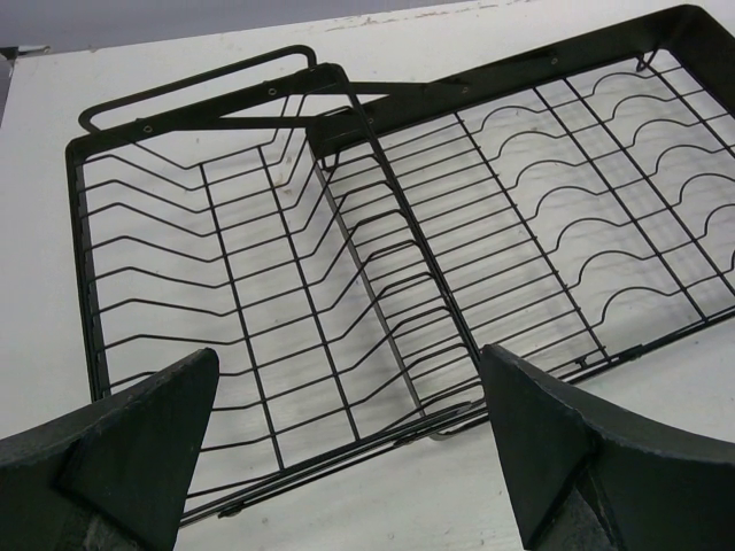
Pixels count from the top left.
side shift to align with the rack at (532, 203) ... 15.8 cm to the right
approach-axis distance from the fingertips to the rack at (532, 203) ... 25.2 cm
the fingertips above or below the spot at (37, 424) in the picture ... above
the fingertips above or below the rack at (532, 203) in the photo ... below
